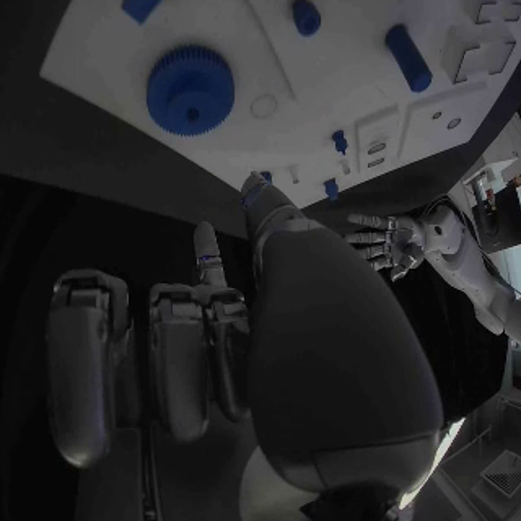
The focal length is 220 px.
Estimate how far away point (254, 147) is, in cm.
21.1
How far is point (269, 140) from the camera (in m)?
0.207
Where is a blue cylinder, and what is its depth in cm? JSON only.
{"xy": [401, 44], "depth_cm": 9.6}
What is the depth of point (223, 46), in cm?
11.0
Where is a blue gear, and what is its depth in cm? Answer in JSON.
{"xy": [192, 88], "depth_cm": 11.3}
